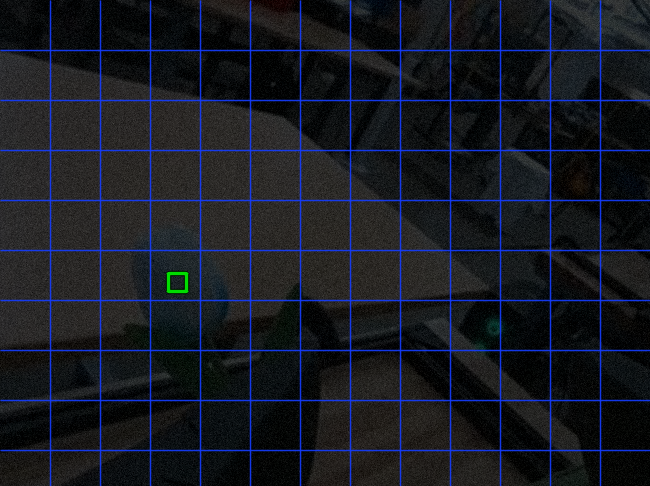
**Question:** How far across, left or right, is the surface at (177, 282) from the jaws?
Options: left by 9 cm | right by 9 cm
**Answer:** left by 9 cm

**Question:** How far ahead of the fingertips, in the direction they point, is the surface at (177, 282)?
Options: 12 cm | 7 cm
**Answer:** 12 cm

